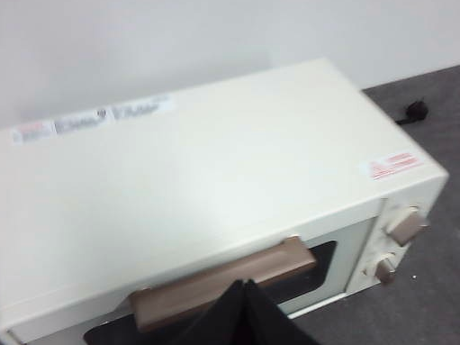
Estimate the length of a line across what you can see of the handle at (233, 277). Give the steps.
Physical size ~ 13.4 cm
Edges: (134, 313), (310, 251)
Apparent size = sqrt((310 - 134)**2 + (313 - 251)**2) = 187 px
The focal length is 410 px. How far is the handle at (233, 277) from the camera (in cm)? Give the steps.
Distance from the camera = focal length * physical size / apparent size = 410 * 13.4 / 187 = 29.4 cm
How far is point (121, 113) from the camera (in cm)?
39.1
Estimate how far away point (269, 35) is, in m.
0.628
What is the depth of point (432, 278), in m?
0.518
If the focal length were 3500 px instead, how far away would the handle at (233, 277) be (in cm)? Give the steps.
Distance from the camera = focal length * physical size / apparent size = 3500 * 13.4 / 187 = 250.8 cm
